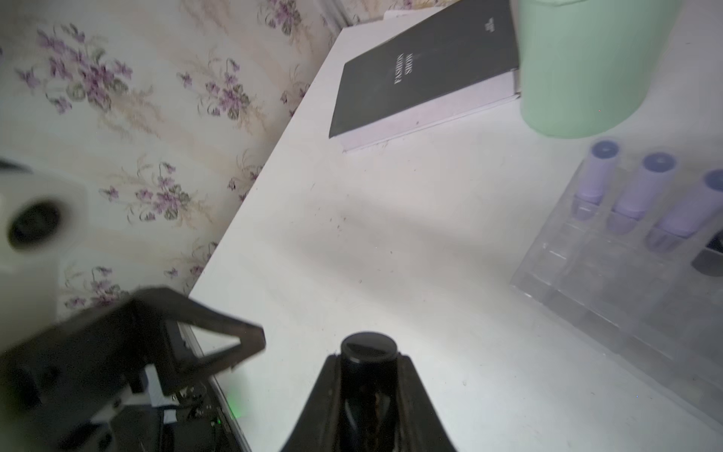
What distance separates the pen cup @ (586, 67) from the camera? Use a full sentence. From the lens, the pen cup @ (586, 67) is about 7.9 in away.
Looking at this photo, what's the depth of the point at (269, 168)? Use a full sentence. The camera sees the point at (269, 168) at a depth of 22.0 in.
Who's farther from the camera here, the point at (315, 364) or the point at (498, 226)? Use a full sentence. Of the point at (315, 364) and the point at (498, 226), the one farther from the camera is the point at (315, 364).
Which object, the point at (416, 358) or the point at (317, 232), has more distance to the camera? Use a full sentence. Between the point at (416, 358) and the point at (317, 232), the more distant from the lens is the point at (317, 232).
